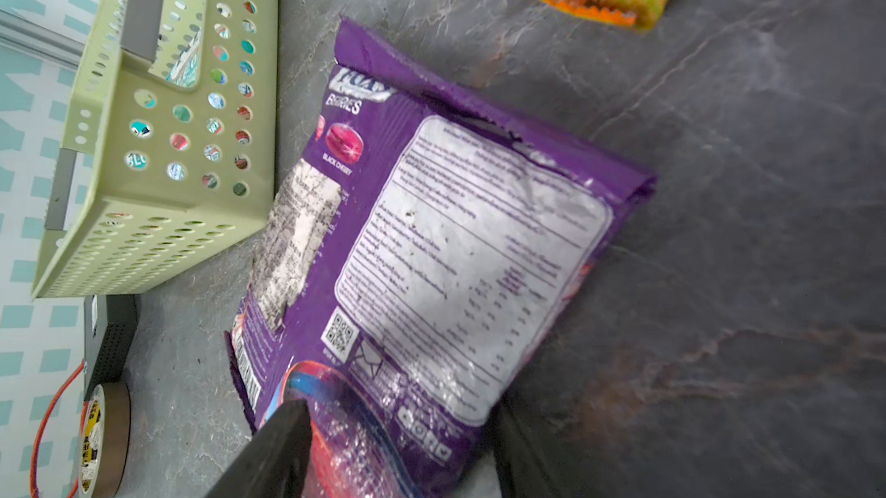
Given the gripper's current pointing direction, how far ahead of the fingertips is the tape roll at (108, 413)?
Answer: 15.7 centimeters
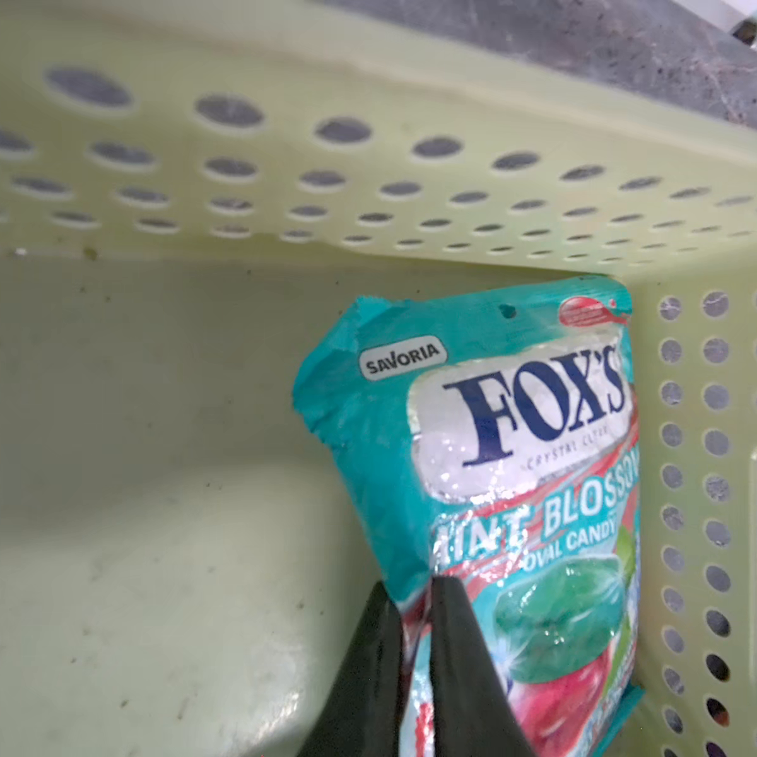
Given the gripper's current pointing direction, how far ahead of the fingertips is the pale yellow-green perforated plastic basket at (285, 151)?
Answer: 1.0 centimeters
